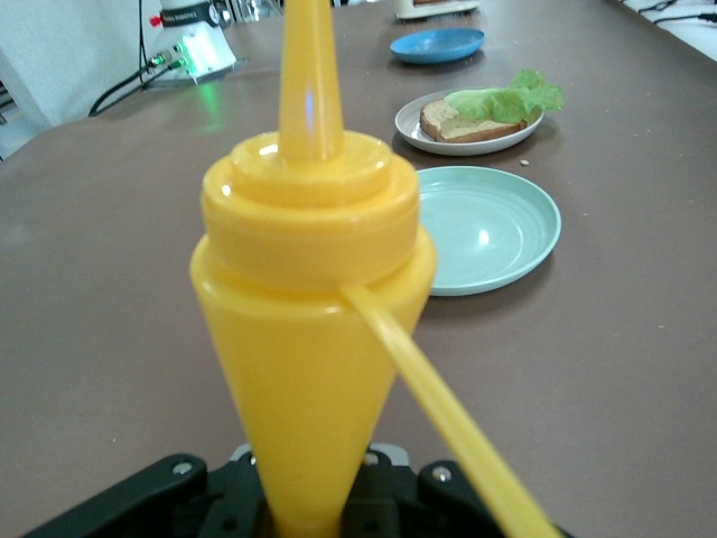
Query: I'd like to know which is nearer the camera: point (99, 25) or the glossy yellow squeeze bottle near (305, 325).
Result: The glossy yellow squeeze bottle near (305, 325)
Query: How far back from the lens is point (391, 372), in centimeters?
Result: Around 8.4 cm
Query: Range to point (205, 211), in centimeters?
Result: Around 6.9 cm
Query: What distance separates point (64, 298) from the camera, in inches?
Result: Around 17.6 in
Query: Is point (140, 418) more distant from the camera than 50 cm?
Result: No
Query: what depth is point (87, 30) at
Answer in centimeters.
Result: Around 118.8 cm
